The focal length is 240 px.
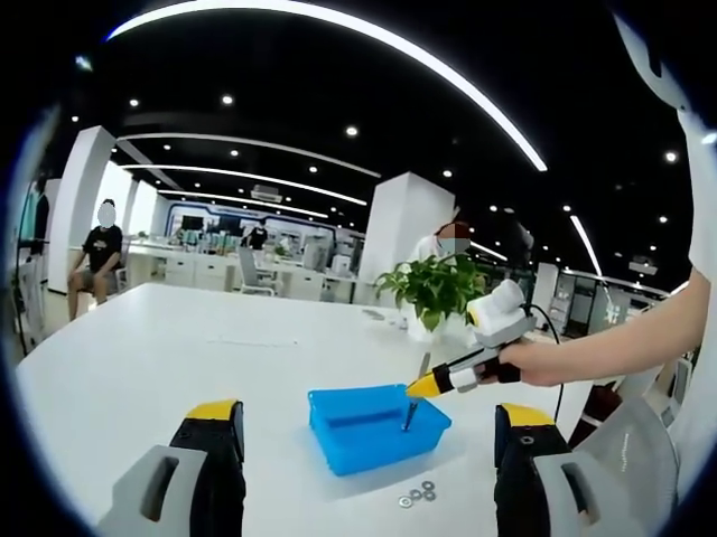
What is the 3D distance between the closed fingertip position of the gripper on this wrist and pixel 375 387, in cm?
24.5

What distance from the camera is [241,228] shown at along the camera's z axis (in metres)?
4.578

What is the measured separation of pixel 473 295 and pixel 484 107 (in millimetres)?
1660

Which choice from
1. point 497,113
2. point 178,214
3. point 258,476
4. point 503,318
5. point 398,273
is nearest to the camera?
point 258,476

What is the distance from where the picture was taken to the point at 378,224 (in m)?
3.612

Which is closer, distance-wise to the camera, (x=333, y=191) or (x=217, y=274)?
(x=217, y=274)

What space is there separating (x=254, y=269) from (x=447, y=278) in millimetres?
1968

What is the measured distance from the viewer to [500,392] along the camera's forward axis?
0.482 meters

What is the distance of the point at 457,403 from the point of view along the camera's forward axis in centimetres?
42.2

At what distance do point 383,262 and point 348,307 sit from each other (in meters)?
2.189

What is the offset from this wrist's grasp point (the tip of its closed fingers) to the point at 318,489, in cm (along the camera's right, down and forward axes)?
(-6.0, 15.3, 6.6)

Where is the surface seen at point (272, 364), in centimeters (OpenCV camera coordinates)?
(-20.8, 15.2, 44.9)

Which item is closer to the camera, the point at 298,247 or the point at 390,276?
the point at 390,276

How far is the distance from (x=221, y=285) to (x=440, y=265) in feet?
7.954

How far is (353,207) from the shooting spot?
4953 mm

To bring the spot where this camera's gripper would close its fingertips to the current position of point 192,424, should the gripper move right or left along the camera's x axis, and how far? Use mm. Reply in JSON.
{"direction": "left", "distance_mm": 77}

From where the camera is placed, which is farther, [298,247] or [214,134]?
[298,247]

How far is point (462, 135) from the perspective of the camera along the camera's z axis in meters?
2.115

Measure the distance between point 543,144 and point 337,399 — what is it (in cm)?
280.4

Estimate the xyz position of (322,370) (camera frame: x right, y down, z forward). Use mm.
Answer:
(-105, 167, 473)

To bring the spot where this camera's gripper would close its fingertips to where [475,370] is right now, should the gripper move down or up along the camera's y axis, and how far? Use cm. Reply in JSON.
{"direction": "down", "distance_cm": 3.8}

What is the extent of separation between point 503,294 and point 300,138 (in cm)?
350.1

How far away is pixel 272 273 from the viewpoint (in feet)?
8.584

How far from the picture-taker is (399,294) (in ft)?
2.776

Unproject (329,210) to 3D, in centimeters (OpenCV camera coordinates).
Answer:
(-95.4, -184.9, 509.4)

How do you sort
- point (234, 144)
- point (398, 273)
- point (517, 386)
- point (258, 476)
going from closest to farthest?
point (258, 476) < point (517, 386) < point (398, 273) < point (234, 144)

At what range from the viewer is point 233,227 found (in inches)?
177.66
